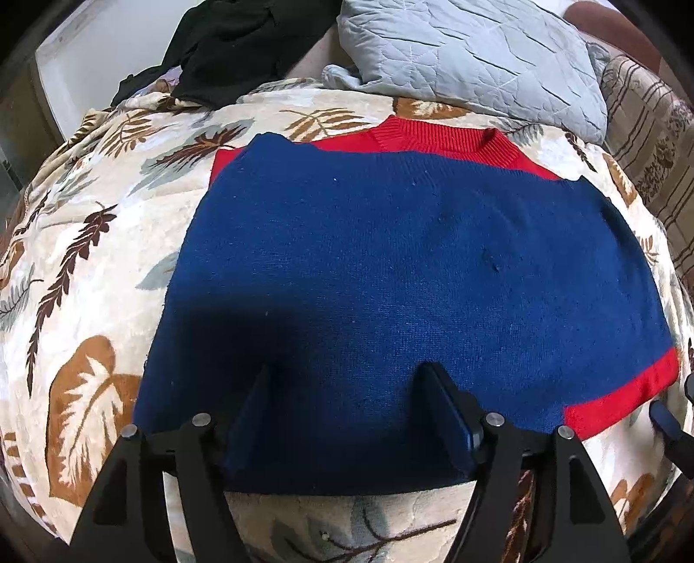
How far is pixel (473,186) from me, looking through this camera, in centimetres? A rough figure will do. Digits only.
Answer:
17
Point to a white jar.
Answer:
No white jar in view
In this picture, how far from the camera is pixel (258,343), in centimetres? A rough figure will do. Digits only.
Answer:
11
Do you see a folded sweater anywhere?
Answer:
Yes
